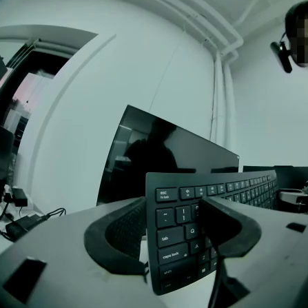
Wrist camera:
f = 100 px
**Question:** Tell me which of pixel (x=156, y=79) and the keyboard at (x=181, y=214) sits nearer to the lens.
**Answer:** keyboard at (x=181, y=214)

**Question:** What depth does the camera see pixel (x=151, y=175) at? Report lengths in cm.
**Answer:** 9.7

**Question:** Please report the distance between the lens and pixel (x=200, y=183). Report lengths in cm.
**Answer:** 9.8

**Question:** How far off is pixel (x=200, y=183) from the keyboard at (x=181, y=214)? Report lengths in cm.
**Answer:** 3.7

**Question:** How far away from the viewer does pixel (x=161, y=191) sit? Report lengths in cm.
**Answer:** 9.2

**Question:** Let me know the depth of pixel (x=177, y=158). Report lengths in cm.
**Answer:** 34.2

